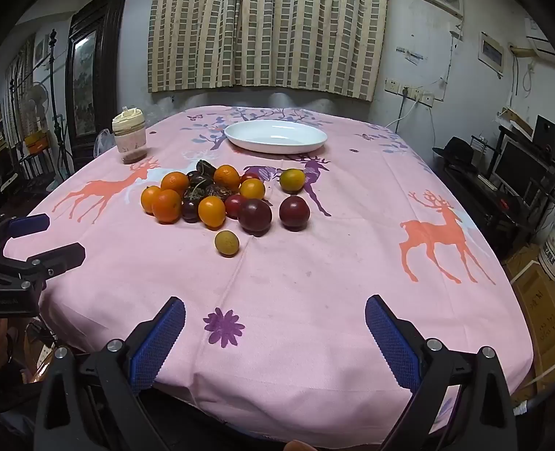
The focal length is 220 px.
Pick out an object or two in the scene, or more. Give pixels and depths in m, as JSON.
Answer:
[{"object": "lidded jar", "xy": [130, 140], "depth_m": 0.402}, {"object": "white oval plate", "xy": [275, 135], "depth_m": 0.583}]

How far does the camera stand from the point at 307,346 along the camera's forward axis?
0.500 ft

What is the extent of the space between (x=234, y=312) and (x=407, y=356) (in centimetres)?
14.2

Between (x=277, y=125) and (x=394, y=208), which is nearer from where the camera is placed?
(x=394, y=208)

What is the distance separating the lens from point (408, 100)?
1.050 metres

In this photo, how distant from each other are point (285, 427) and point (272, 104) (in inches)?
56.32

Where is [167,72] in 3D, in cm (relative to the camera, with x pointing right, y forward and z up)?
(-68.1, 103.8, 97.2)

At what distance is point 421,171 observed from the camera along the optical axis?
0.472 meters

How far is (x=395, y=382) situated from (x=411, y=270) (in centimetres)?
14.6

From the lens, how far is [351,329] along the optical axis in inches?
6.56

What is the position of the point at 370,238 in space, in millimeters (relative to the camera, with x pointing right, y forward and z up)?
(122, 275, -16)

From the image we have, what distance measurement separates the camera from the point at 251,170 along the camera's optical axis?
40.7cm

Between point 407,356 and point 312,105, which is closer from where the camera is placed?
point 407,356

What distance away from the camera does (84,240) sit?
231 millimetres

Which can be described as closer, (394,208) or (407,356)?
(407,356)

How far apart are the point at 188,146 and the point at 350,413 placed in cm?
58.1

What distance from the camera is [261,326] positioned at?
165 mm

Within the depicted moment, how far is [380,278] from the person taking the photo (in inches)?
8.75
